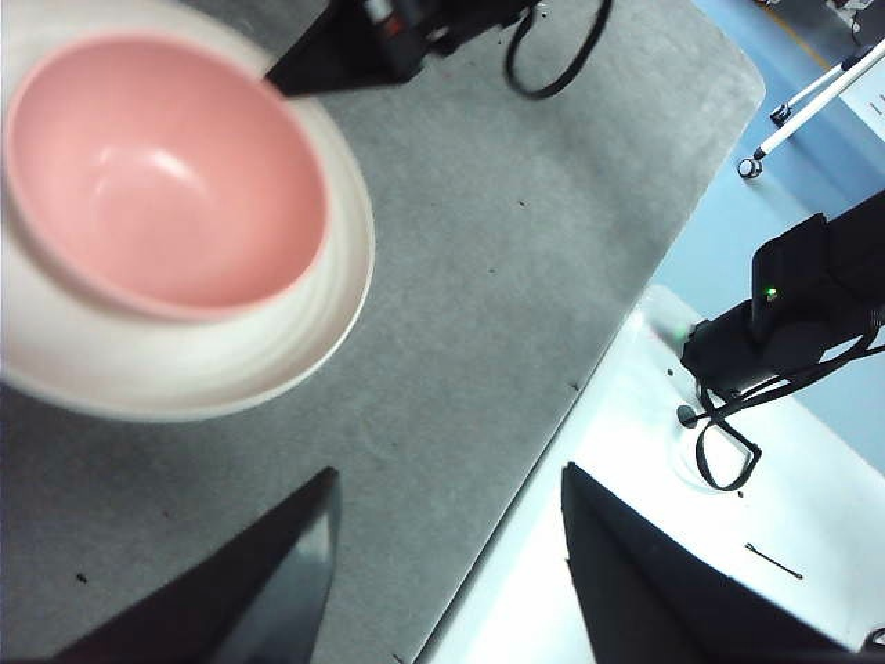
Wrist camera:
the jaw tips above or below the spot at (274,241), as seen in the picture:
Below.
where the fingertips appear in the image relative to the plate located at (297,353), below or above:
Below.
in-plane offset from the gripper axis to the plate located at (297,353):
Left by 2.9 inches and down by 1.6 inches.
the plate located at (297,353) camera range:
11.5 inches.
